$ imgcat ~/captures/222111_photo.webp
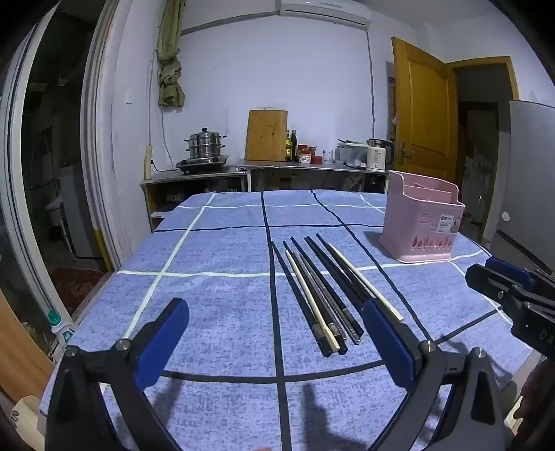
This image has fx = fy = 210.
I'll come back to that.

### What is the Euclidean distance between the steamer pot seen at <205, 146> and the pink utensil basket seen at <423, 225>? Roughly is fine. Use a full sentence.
The 3D distance between the steamer pot seen at <205, 146> and the pink utensil basket seen at <423, 225> comes to 1.4m.

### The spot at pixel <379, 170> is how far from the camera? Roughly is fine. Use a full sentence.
From the viewpoint of this photo, the spot at pixel <379, 170> is 1.3m away.

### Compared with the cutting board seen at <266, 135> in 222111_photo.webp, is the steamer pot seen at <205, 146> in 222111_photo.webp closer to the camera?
yes

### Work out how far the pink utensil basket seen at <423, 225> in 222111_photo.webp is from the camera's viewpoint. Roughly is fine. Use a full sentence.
Looking through the camera, the pink utensil basket seen at <423, 225> in 222111_photo.webp is about 0.3m away.

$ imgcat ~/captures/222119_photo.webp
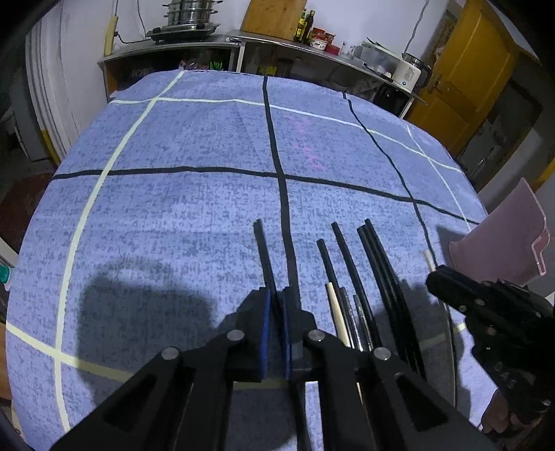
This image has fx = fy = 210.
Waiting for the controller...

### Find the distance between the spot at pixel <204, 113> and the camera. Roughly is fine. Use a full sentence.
Relative to the camera, the spot at pixel <204, 113> sits at a depth of 0.2m.

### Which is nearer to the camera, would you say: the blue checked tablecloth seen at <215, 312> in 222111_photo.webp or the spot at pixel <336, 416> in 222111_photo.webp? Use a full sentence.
The nearer to the camera, of the blue checked tablecloth seen at <215, 312> in 222111_photo.webp and the spot at pixel <336, 416> in 222111_photo.webp, is the spot at pixel <336, 416> in 222111_photo.webp.

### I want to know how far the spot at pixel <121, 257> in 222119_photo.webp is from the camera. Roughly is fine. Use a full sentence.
The spot at pixel <121, 257> in 222119_photo.webp appears at a camera distance of 0.1m.

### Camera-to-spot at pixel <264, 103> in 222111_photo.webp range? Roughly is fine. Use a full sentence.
The spot at pixel <264, 103> in 222111_photo.webp is at a depth of 1.5m.

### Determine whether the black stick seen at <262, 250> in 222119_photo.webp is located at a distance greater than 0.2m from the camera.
no

